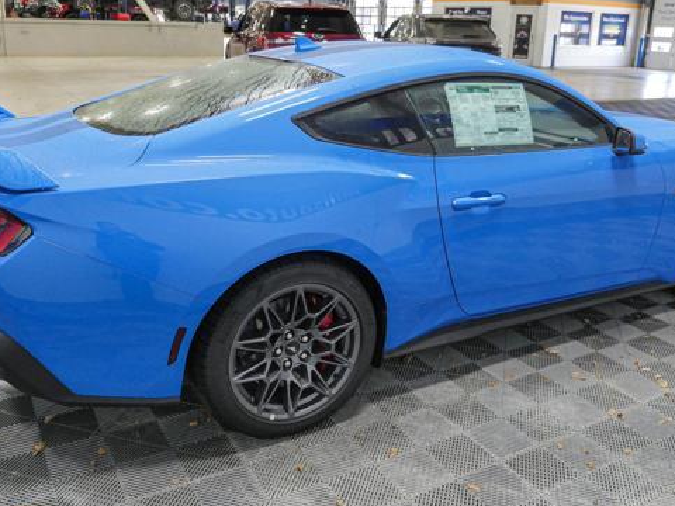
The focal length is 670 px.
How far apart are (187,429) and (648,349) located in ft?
6.97

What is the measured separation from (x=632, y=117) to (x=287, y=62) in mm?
2035

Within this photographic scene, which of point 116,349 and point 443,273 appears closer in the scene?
point 116,349

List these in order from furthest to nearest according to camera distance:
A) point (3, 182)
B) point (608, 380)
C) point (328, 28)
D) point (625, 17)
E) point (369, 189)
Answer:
point (625, 17), point (328, 28), point (608, 380), point (369, 189), point (3, 182)

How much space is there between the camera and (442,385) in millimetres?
2788

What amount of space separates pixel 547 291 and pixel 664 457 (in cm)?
78

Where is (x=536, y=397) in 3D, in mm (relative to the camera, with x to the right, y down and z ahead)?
(804, 581, 2728)

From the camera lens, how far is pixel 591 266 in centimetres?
295

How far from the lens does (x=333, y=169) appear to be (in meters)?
2.23

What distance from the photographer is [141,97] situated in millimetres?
2847

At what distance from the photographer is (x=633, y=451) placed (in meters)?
2.40

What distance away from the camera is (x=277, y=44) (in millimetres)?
10033

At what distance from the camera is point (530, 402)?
8.82ft

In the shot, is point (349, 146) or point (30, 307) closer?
point (30, 307)

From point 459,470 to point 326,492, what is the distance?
456 millimetres

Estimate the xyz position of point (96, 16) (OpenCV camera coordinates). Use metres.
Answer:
(-7.45, -7.32, 20.53)

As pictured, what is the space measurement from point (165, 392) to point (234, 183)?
0.69 metres

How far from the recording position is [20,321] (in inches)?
74.3

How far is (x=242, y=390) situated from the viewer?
7.43 feet

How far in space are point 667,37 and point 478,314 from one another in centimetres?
2632

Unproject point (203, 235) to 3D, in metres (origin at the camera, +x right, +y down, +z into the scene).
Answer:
(-0.40, -0.05, 2.00)

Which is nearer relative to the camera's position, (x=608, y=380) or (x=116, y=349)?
(x=116, y=349)

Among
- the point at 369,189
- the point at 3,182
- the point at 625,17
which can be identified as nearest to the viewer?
the point at 3,182
